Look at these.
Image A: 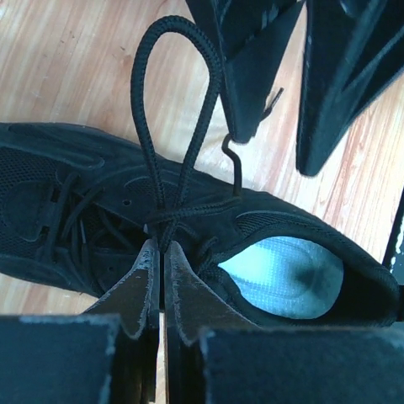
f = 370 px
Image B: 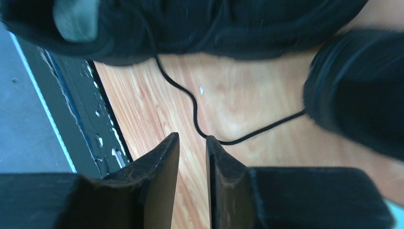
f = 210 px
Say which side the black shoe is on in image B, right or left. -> Right.
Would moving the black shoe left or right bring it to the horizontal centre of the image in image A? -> Right.
